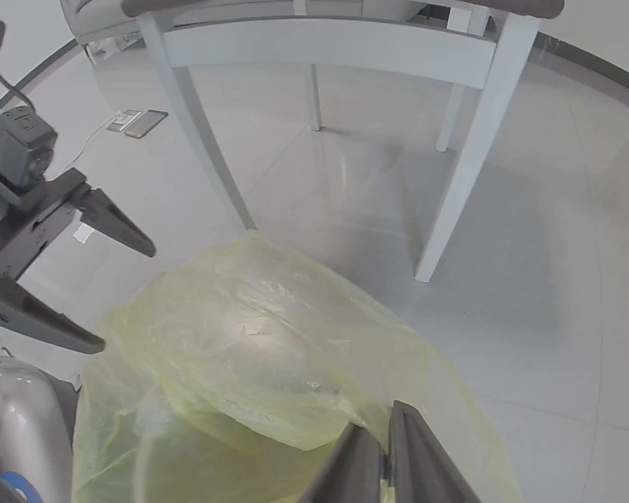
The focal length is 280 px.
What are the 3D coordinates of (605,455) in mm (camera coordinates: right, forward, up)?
(465, 239, -354)

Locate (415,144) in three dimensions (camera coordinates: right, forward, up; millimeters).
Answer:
(251, 671, 280)

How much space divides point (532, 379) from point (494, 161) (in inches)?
21.11

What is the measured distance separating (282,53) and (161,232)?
0.536m

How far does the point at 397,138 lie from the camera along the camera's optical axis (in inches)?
27.27

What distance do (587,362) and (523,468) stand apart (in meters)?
0.227

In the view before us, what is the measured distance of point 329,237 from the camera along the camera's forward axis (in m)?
0.558

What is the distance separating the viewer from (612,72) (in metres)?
0.836

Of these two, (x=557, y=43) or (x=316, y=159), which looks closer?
(x=316, y=159)

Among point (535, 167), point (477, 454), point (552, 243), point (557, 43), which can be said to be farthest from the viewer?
point (557, 43)

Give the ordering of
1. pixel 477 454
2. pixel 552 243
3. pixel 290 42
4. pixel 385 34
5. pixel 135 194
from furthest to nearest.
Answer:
1. pixel 135 194
2. pixel 552 243
3. pixel 477 454
4. pixel 290 42
5. pixel 385 34

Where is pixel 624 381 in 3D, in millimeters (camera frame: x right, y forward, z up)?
(557, 287, -247)

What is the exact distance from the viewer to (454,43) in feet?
0.522

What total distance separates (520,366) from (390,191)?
1.431 ft

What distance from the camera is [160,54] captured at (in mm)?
241

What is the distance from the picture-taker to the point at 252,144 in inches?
29.68

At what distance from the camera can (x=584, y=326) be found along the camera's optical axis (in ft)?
1.191

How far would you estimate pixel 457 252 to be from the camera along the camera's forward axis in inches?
19.42

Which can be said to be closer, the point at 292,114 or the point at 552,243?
the point at 552,243

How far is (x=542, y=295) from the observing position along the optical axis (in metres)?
0.415

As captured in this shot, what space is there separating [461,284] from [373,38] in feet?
1.382

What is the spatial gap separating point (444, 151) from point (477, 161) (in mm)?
473

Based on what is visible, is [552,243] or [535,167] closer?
[552,243]
